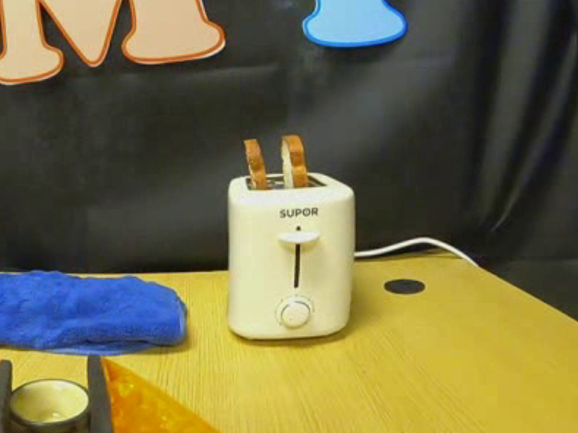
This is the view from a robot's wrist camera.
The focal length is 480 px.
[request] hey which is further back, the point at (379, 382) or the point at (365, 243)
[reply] the point at (365, 243)
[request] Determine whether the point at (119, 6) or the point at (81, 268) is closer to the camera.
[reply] the point at (119, 6)
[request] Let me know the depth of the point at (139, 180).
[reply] 68.5 centimeters
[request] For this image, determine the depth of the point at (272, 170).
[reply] 67.0 centimeters
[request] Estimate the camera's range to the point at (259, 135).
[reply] 68.3 centimeters
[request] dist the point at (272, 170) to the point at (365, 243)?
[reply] 19.5 centimeters
